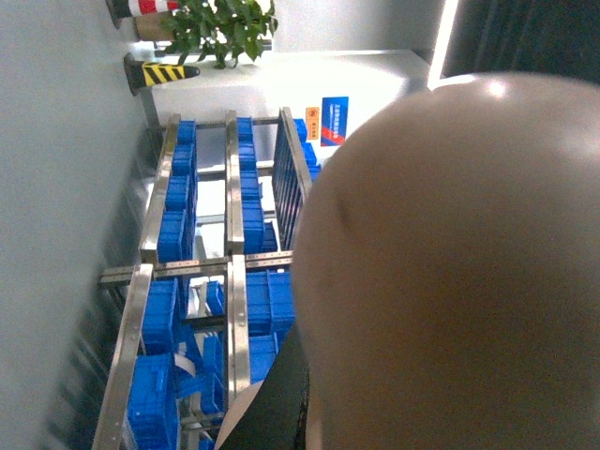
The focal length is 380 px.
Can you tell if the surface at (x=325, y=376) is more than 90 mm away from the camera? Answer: No.
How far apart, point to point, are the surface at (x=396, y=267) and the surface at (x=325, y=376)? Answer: 26 mm.
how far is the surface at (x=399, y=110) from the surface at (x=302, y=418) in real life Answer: 64 mm.
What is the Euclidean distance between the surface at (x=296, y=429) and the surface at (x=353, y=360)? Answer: 25 mm.
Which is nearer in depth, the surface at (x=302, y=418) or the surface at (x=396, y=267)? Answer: The surface at (x=396, y=267).
